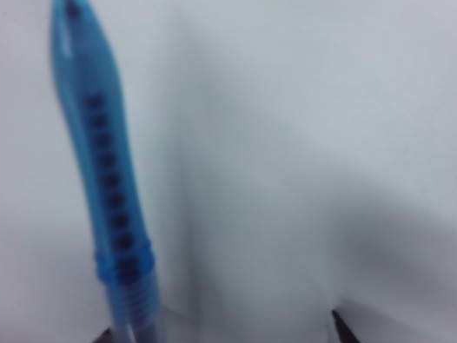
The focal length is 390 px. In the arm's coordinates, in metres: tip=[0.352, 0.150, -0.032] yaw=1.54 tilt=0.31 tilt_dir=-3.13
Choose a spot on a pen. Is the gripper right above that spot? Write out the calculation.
Pen: pixel (83, 64)
Spot straight below the gripper: (236, 297)
Error right in the image ≈ -0.032 m
Error up in the image ≈ 0.059 m
Image right, in the arm's axes = (cos(yaw), sin(yaw)) = (cos(1.54), sin(1.54)) = (0.031, 1.000)
Image up, in the arm's axes = (-sin(yaw), cos(yaw)) = (-1.000, 0.031)
Move = error right * image right + error up * image up = -0.032 * (0.031, 1.000) + 0.059 * (-1.000, 0.031) = (-0.060, -0.030) m
New position = tip + move = (0.352, 0.150) + (-0.060, -0.030) = (0.292, 0.120) m
Length of the move = sqrt((-0.060)^2 + (-0.030)^2) = 0.067 m
Lined up (within 0.02 m)? 0.067 >= 0.02, so no
